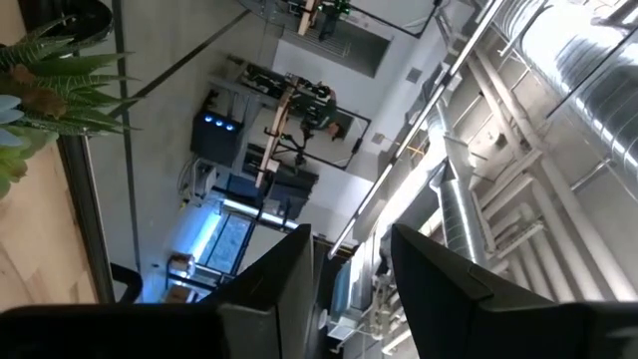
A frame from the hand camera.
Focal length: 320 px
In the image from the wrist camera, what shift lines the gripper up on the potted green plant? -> left 0.20 m, up 0.03 m
